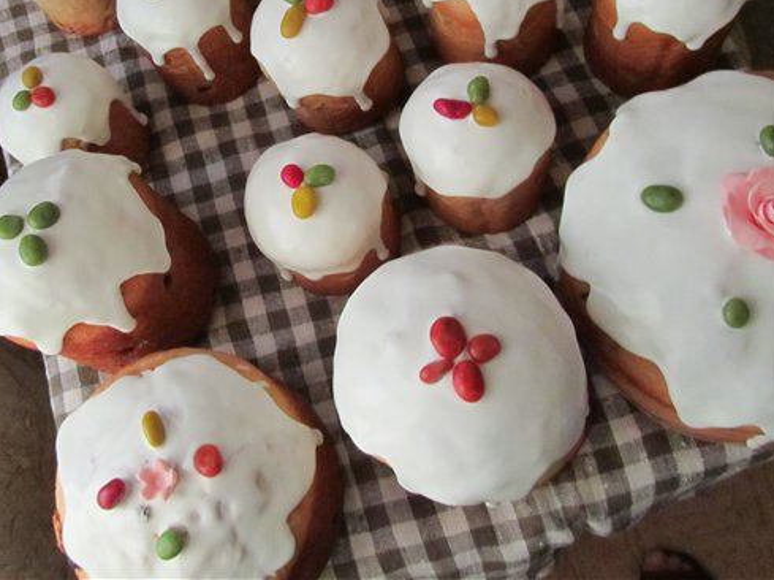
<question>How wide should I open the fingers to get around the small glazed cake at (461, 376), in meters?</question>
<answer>Somewhere near 0.105 m.</answer>
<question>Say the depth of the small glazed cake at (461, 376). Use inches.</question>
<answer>I'd say 18.9 in.</answer>
